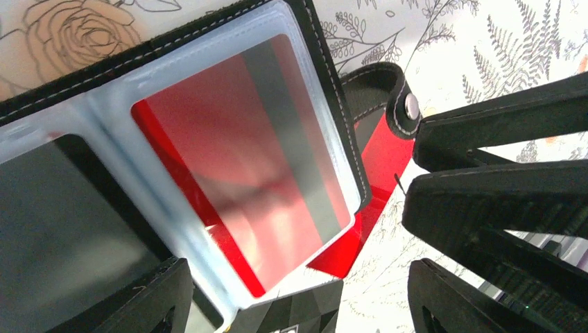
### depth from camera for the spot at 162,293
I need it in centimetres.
7.6

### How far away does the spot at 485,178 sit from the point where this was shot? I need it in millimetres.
61

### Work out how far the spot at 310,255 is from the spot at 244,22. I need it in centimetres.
9.2

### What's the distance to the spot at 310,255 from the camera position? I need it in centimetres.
12.7

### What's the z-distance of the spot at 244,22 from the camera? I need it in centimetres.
9.2

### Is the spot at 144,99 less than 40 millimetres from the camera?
No

